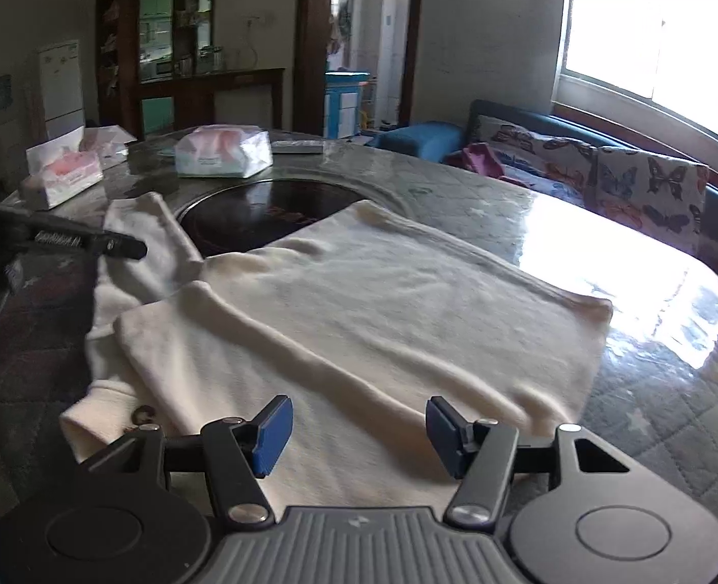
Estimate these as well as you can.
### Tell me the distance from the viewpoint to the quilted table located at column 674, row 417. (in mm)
194

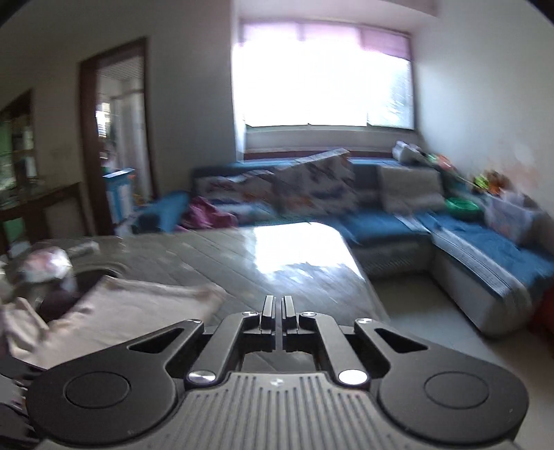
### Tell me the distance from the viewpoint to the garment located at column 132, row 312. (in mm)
384

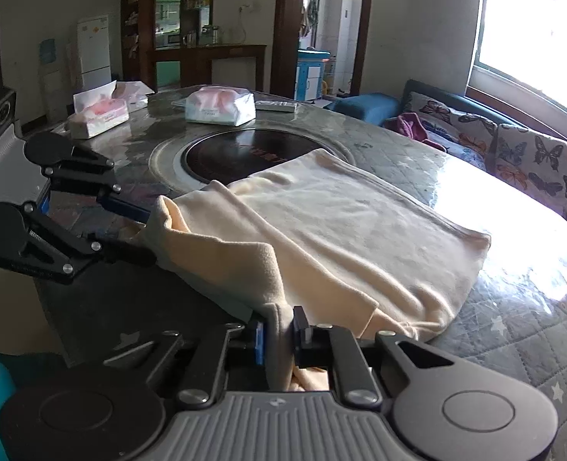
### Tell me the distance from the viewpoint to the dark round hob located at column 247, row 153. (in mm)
443

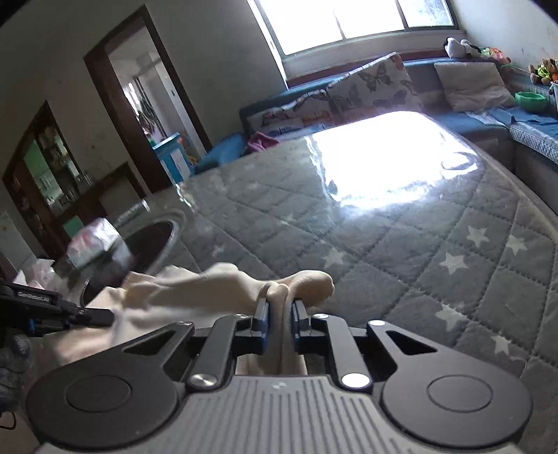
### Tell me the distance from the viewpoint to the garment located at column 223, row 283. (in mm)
205

